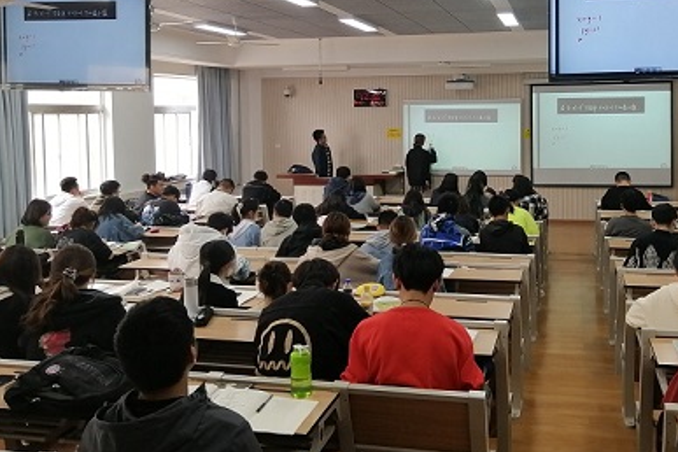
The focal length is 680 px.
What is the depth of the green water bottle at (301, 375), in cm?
263.6
